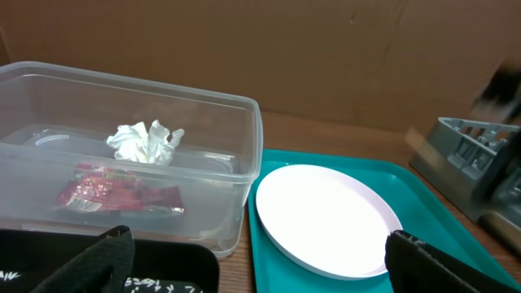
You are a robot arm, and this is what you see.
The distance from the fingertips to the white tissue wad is 276 mm.
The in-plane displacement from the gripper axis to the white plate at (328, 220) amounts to 86 mm to the right and 159 mm down.
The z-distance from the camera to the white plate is 337 mm.
